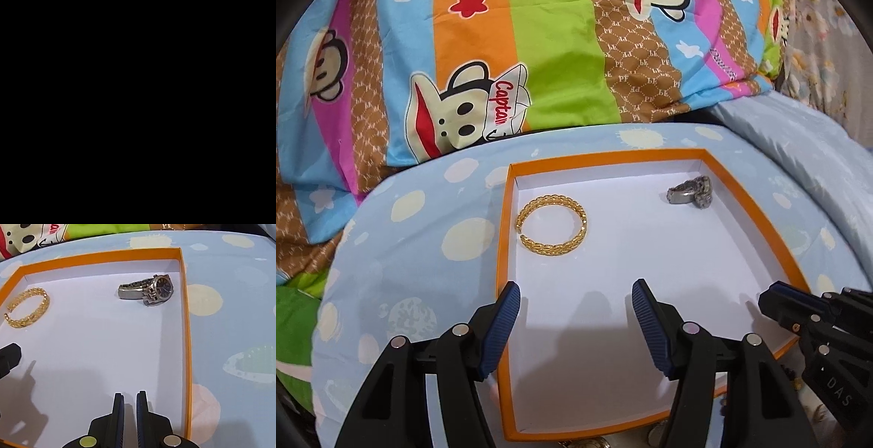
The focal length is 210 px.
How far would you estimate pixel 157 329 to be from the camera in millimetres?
180

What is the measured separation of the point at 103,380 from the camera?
0.154m

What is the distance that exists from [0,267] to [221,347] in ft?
1.322

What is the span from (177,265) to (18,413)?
0.209m

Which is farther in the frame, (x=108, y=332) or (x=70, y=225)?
(x=70, y=225)

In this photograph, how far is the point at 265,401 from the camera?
0.125 meters

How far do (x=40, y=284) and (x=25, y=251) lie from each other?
187mm

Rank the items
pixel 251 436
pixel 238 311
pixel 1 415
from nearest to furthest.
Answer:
pixel 251 436 → pixel 1 415 → pixel 238 311

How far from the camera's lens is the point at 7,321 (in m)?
0.213

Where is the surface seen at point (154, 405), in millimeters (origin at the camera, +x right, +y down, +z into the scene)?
(11, 46, 135)

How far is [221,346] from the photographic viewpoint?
16.1 centimetres

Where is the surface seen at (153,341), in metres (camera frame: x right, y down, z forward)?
(0.013, 0.004, 0.172)

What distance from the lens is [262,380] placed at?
0.136 meters

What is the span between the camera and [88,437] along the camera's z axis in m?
0.074

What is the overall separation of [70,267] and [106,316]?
95mm

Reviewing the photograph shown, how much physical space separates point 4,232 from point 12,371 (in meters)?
0.346

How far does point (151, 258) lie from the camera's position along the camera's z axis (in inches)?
8.81

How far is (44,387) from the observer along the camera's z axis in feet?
0.509

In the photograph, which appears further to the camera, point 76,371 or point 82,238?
point 82,238

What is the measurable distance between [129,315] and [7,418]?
0.140 metres

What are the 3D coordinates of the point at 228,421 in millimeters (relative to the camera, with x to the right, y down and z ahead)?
(59, 54, 121)

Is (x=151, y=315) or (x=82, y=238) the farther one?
(x=82, y=238)

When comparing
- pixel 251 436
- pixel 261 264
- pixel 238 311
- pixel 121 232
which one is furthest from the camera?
pixel 121 232
